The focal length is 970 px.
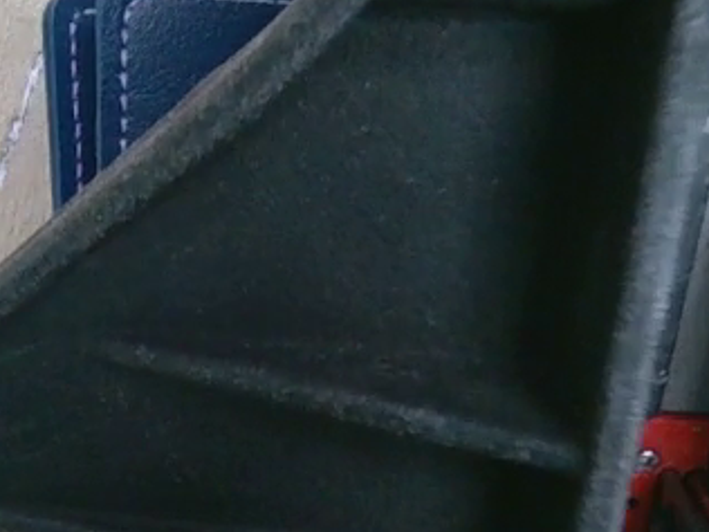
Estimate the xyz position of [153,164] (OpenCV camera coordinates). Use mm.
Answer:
(-17, -8, 81)

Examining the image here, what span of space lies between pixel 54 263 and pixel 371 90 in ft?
0.106

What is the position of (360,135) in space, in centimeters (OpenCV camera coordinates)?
(0.0, -1.0, 8.0)

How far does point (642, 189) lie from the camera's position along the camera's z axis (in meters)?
0.072

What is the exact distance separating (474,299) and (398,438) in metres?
0.015

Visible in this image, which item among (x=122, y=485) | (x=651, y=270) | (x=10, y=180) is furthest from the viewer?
(x=10, y=180)

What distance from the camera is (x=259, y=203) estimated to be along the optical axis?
0.082m

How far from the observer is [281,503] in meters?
0.091

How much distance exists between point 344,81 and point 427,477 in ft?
0.119

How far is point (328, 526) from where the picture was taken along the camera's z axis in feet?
0.300

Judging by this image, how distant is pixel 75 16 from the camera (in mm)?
132

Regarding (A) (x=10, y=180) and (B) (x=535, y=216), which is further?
(A) (x=10, y=180)

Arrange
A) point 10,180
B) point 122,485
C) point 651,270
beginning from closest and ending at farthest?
point 651,270
point 122,485
point 10,180

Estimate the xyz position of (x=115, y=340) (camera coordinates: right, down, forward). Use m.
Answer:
(-0.022, 0.007, 0.088)

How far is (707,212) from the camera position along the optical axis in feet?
0.274

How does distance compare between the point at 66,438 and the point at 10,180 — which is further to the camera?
the point at 10,180

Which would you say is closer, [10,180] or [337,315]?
[337,315]

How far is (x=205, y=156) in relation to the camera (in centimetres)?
8.1

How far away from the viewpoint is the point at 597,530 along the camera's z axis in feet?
0.260

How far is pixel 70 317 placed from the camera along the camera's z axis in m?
0.088
